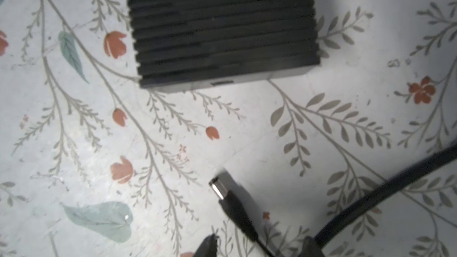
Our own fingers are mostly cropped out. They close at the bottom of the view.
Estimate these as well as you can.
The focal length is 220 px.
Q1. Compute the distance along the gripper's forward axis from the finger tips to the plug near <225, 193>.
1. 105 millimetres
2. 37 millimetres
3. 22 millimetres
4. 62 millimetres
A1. 3.

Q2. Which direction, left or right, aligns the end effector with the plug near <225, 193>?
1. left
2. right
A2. 1.

